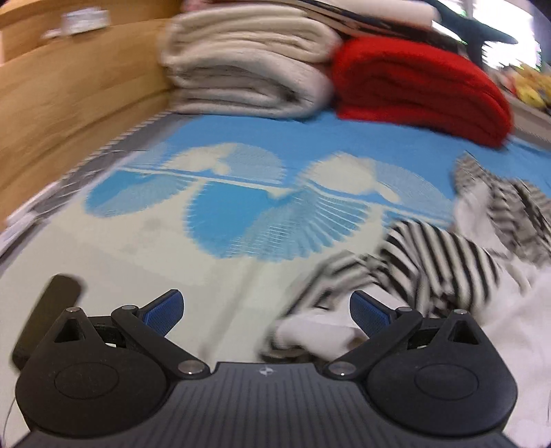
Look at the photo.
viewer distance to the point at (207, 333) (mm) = 224
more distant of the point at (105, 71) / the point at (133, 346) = point at (105, 71)
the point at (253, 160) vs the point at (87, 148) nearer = point at (253, 160)
